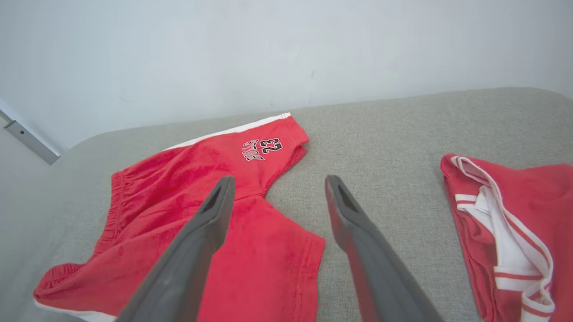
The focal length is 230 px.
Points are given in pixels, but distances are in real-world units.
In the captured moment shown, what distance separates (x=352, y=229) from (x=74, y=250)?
0.388 m

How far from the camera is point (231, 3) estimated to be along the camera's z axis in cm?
45.4

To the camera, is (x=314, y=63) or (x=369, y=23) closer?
(x=369, y=23)

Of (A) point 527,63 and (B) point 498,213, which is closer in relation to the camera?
(B) point 498,213

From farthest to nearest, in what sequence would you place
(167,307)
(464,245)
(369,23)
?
1. (369,23)
2. (464,245)
3. (167,307)

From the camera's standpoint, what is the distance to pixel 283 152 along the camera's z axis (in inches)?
12.87

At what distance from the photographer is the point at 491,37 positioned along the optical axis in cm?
42.7

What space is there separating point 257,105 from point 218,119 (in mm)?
174

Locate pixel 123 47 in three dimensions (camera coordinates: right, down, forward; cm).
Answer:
(-40.5, -28.3, 55.3)

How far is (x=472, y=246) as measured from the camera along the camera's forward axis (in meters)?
0.198

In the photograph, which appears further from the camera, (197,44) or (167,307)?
(197,44)

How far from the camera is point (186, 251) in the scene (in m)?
0.070

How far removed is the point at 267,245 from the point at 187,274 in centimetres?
16.8

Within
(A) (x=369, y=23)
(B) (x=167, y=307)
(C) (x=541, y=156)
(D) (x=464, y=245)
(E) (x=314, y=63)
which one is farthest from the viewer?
(E) (x=314, y=63)

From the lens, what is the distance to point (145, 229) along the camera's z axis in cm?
26.4

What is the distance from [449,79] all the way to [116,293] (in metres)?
0.674

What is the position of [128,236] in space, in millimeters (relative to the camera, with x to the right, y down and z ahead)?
(-182, 87, 261)

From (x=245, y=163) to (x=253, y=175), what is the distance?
2.7cm

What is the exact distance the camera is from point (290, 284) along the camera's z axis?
0.667 ft

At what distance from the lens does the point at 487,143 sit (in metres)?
0.285

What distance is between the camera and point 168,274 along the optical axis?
6.3 cm

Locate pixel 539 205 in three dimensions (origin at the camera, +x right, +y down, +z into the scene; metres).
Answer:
(0.226, 0.040, 0.194)

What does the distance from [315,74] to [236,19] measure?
20.7 centimetres
